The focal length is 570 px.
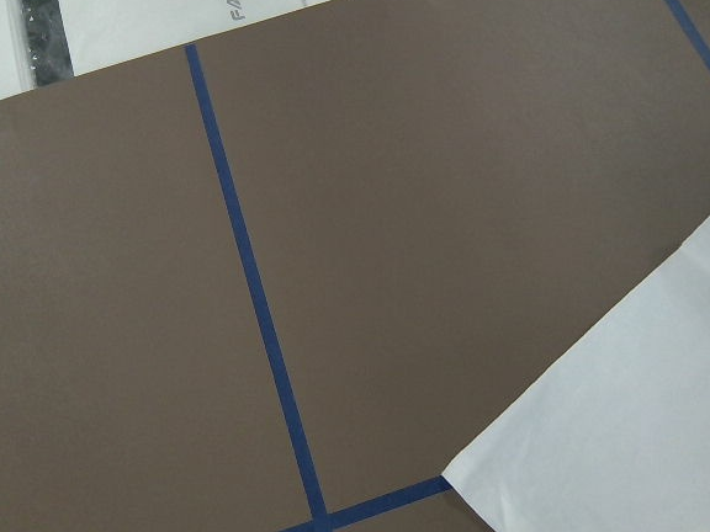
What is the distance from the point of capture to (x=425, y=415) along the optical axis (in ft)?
1.261

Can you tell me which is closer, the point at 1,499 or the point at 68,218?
the point at 1,499

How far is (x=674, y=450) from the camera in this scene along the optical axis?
36.7 cm

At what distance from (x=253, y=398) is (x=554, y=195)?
26.6 cm

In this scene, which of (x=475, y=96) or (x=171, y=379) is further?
(x=475, y=96)

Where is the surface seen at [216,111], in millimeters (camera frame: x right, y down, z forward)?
(-113, -126, 472)

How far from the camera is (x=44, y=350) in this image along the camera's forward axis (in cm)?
41.5

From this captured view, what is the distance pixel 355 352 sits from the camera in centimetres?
40.1

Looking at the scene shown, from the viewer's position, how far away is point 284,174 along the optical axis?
17.72 inches

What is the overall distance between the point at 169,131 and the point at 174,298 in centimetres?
14.2

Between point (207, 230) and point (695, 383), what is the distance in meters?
0.362

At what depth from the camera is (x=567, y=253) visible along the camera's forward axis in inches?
16.37

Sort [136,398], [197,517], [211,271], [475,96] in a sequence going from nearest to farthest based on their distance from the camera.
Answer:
[197,517]
[136,398]
[211,271]
[475,96]

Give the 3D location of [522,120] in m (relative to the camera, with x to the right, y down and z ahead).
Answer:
(0.132, -0.115, 0.454)

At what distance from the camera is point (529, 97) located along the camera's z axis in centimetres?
46.0

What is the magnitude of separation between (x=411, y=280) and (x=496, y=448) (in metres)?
0.129

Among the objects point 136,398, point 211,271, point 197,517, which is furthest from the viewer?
point 211,271

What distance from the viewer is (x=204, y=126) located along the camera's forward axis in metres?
0.468

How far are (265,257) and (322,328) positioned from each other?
0.227 feet

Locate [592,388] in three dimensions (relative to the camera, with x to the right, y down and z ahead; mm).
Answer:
(161, 83, 383)

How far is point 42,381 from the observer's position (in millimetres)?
407

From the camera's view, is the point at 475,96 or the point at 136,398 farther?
the point at 475,96

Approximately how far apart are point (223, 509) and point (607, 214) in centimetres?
34.1
